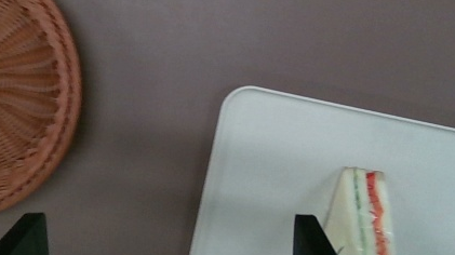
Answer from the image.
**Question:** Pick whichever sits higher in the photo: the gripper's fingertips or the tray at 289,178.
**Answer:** The tray at 289,178.

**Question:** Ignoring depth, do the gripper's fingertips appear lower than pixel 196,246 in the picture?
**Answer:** No.

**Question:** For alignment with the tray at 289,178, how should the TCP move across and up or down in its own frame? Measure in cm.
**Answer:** 11.4 centimetres to the right and 11.4 centimetres down.

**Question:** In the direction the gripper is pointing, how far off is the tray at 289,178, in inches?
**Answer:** 12.7 inches.

